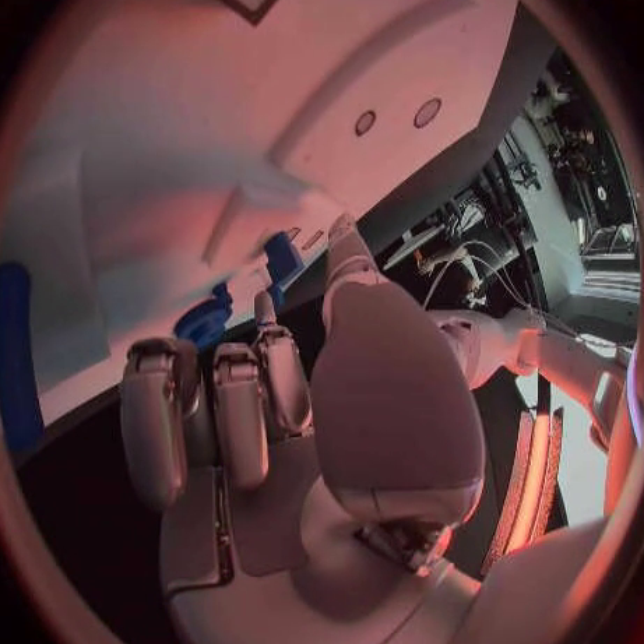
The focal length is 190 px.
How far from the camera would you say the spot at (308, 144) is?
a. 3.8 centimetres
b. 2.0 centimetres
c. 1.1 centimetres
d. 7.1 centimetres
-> d
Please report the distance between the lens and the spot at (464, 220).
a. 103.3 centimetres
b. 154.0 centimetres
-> a
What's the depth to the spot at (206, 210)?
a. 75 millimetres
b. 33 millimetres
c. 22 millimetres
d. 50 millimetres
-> a
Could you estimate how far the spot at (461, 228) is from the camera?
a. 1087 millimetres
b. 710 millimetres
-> a
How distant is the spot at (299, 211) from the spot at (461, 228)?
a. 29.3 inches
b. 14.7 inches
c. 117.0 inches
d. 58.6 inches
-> d
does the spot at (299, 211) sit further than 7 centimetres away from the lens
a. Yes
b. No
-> a
